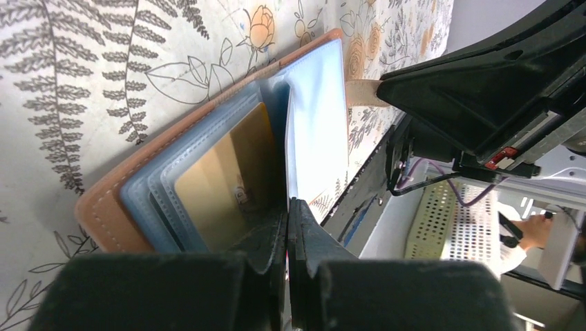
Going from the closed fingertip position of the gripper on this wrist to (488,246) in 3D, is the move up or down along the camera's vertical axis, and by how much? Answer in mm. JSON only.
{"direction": "down", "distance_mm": 157}

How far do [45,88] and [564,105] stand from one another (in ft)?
0.76

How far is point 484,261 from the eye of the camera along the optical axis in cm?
64.0

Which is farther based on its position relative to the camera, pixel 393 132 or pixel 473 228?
pixel 473 228

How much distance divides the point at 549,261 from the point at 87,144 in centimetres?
120.9

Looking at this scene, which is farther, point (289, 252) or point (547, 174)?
point (547, 174)

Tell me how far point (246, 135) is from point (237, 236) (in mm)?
42

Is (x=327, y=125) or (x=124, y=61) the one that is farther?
(x=327, y=125)

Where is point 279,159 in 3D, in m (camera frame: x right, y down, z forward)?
(-0.007, -0.004, 0.144)

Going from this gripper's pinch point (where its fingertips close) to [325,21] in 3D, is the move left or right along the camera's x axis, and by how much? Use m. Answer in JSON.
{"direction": "right", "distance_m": 0.021}

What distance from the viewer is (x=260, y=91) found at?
0.413 ft

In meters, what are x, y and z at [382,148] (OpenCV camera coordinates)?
(0.104, -0.024, 0.351)

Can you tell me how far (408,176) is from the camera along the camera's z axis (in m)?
0.49

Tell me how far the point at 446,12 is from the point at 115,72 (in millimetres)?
595

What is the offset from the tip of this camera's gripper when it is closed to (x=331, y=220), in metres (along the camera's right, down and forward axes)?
(0.035, 0.027, 0.112)

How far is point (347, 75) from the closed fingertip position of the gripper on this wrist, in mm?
121

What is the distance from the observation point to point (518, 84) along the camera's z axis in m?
0.17

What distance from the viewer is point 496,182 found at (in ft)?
1.21

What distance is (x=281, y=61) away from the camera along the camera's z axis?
145 mm

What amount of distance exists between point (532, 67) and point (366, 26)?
0.383ft

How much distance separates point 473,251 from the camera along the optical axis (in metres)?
0.67

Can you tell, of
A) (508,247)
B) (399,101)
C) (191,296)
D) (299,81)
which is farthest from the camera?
(508,247)

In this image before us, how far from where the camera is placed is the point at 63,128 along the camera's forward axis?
7.6cm

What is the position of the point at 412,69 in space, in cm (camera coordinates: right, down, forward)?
(8.0, -6.8, 20.1)

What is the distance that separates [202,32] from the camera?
0.11 m

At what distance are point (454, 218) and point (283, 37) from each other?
75.7 cm

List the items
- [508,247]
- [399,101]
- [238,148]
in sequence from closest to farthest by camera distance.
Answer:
[238,148]
[399,101]
[508,247]
